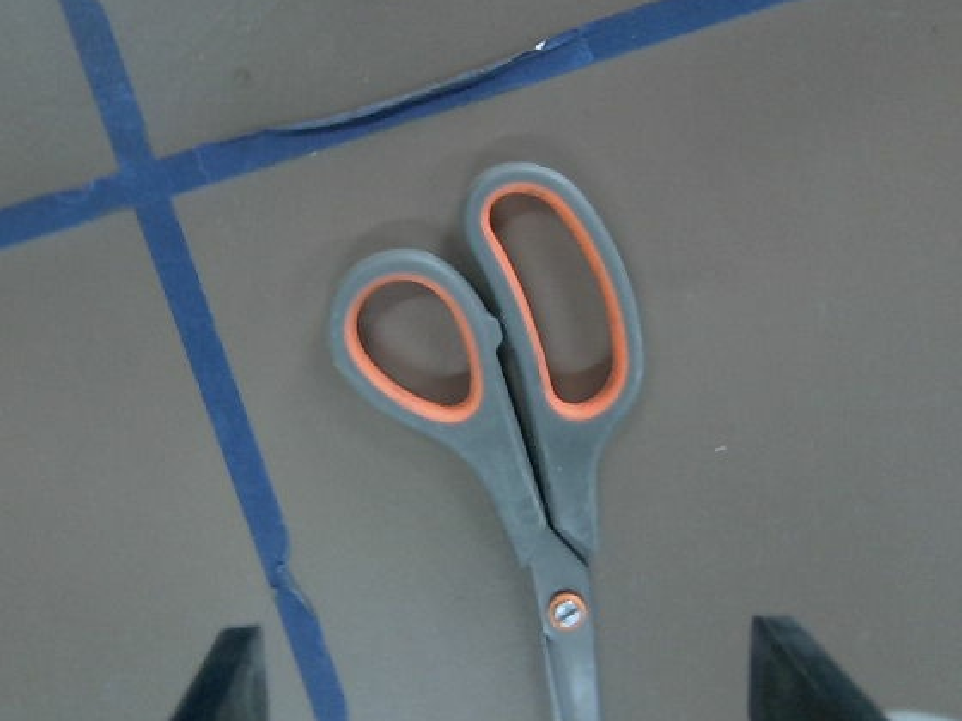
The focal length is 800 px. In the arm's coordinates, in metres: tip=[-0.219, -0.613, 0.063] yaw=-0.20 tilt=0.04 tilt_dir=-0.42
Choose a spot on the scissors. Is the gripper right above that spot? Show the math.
Scissors: at (536, 455)
Where the gripper would land: (479, 538)
Offset right in the picture ≈ 0.015 m
Offset up in the picture ≈ 0.025 m
Picture right, in the arm's axes = (cos(yaw), sin(yaw)) = (cos(-0.20), sin(-0.20)) = (0.980, -0.199)
Picture up, in the arm's axes = (-sin(yaw), cos(yaw)) = (0.199, 0.980)
Move = offset right × picture right + offset up × picture up = 0.015 × (0.980, -0.199) + 0.025 × (0.199, 0.980) = (0.020, 0.022) m
Goal = tip + move = (-0.219, -0.613) + (0.020, 0.022) = (-0.199, -0.591) m
Length of the move = √(0.020² + 0.022²) = 0.030 m
Lined up (within 0.02 m)? 0.030 ≥ 0.02, so no
